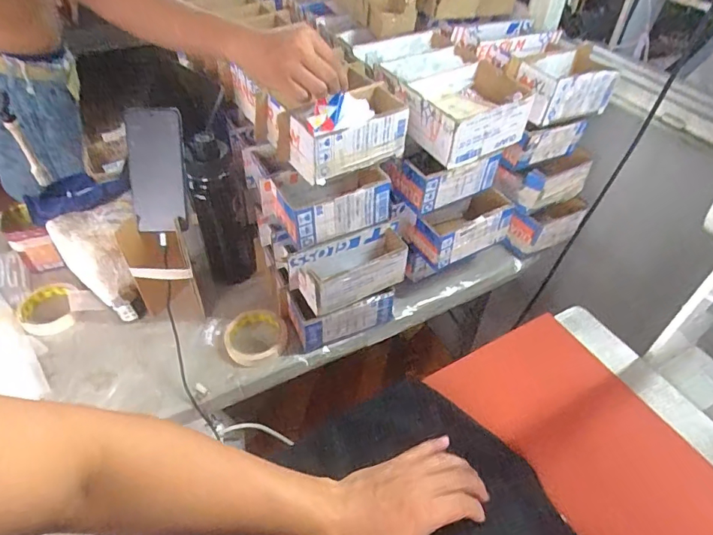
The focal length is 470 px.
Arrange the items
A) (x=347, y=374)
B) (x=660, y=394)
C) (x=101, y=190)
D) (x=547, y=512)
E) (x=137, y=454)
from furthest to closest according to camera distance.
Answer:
1. (x=347, y=374)
2. (x=101, y=190)
3. (x=660, y=394)
4. (x=547, y=512)
5. (x=137, y=454)

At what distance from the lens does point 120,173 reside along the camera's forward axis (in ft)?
2.886

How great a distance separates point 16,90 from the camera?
1016 millimetres

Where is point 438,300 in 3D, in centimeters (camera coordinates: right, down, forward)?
(14.8, 6.0, 85.8)

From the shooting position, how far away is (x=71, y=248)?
76.8 centimetres

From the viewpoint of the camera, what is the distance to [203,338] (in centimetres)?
78.0

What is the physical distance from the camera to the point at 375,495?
0.431 m

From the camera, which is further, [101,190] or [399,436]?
[101,190]

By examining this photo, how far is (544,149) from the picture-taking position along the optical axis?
2.642 ft

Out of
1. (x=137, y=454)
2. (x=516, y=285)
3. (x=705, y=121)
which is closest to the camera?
(x=137, y=454)

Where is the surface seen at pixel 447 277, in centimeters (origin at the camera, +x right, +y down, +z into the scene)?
(16.9, 1.9, 88.2)

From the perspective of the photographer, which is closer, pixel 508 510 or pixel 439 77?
pixel 508 510

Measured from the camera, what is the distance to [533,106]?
0.740 metres

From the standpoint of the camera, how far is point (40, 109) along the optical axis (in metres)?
1.067

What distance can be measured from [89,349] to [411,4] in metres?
0.772

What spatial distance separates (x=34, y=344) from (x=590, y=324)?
2.802 ft

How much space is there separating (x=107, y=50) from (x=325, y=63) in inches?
46.87

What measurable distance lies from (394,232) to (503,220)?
18.6 cm

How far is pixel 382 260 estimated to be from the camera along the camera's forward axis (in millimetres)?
688

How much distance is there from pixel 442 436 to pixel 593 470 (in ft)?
0.550

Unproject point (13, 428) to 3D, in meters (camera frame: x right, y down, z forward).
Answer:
(-0.200, 0.094, 0.276)

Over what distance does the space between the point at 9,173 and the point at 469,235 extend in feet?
3.709

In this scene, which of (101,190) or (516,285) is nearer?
(101,190)
